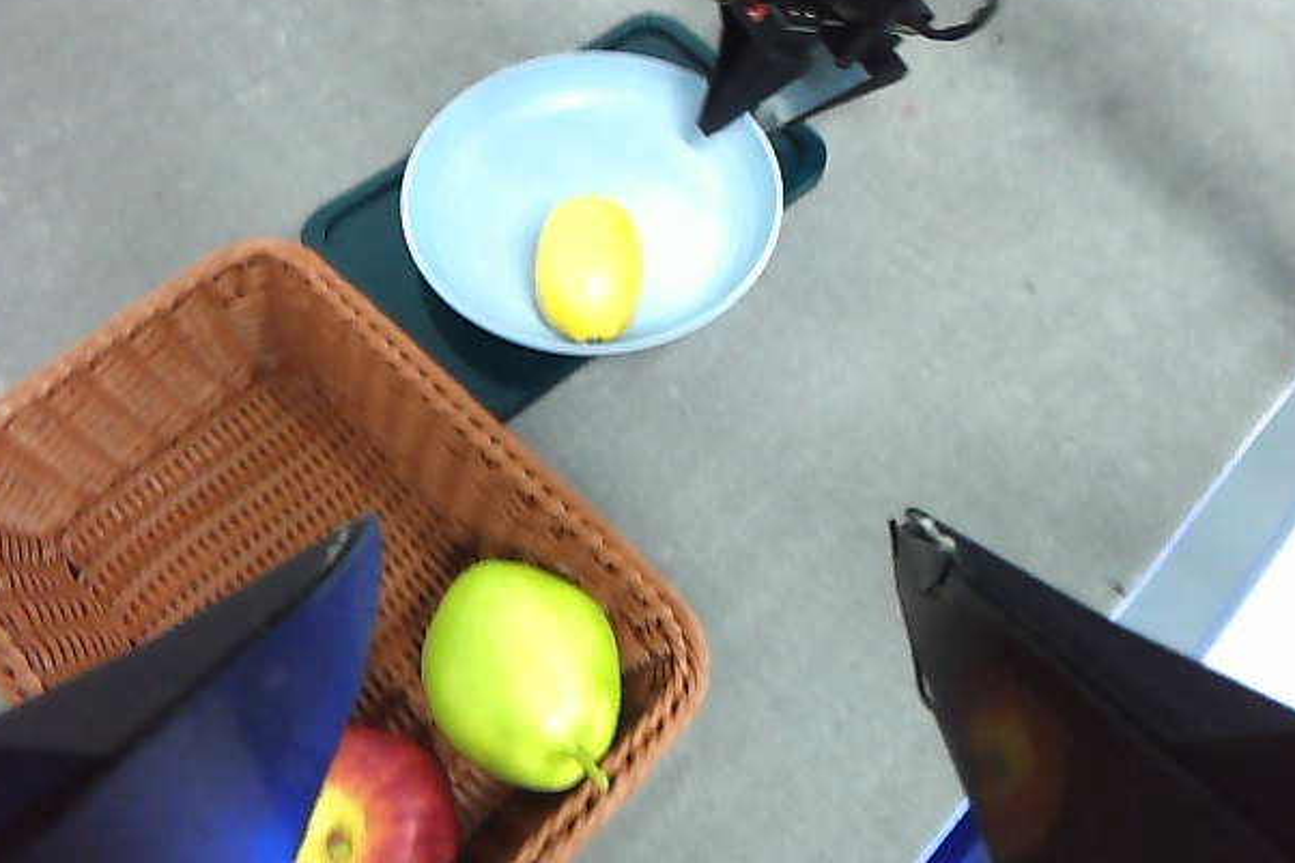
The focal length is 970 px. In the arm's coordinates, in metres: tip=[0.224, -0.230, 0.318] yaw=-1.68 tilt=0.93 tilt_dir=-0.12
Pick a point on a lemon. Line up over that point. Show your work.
Lemon: pixel (588, 265)
Where the gripper would land: (636, 837)
Error right in the image ≈ -0.022 m
Error up in the image ≈ 0.238 m
Image right, in the arm's axes = (cos(yaw), sin(yaw)) = (cos(-1.68), sin(-1.68)) = (-0.109, -0.994)
Image up, in the arm's axes = (-sin(yaw), cos(yaw)) = (0.994, -0.109)
Move = error right × image right + error up × image up = -0.022 × (-0.109, -0.994) + 0.238 × (0.994, -0.109) = (0.239, -0.004) m
Target = tip + move = (0.224, -0.230) + (0.239, -0.004) = (0.463, -0.234) m
Distance to move = √(0.239² + (-0.004)²) = 0.239 m
Already lined up (within 0.02 m)? 0.239 ≥ 0.02, so no
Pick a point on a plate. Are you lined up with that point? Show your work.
Plate: pixel (497, 177)
Where the gripper would land: (636, 837)
Error right in the image ≈ -0.077 m
Error up in the image ≈ 0.335 m
Image right, in the arm's axes = (cos(yaw), sin(yaw)) = (cos(-1.68), sin(-1.68)) = (-0.109, -0.994)
Image up, in the arm's axes = (-sin(yaw), cos(yaw)) = (0.994, -0.109)
Move = error right × image right + error up × image up = -0.077 × (-0.109, -0.994) + 0.335 × (0.994, -0.109) = (0.341, 0.040) m
Target = tip + move = (0.224, -0.230) + (0.341, 0.040) = (0.565, -0.190) m
Distance to move = √(0.341² + 0.040²) = 0.343 m
Lined up (within 0.02 m)? 0.343 ≥ 0.02, so no
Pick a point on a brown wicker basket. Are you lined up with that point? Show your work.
Brown wicker basket: pixel (153, 453)
Where the gripper would land: (636, 837)
Error right in the image ≈ -0.226 m
Error up in the image ≈ 0.162 m
Image right, in the arm's axes = (cos(yaw), sin(yaw)) = (cos(-1.68), sin(-1.68)) = (-0.109, -0.994)
Image up, in the arm's axes = (-sin(yaw), cos(yaw)) = (0.994, -0.109)
Move = error right × image right + error up × image up = -0.226 × (-0.109, -0.994) + 0.162 × (0.994, -0.109) = (0.186, 0.207) m
Target = tip + move = (0.224, -0.230) + (0.186, 0.207) = (0.410, -0.023) m
Distance to move = √(0.186² + 0.207²) = 0.278 m
Lined up (within 0.02 m)? 0.278 ≥ 0.02, so no
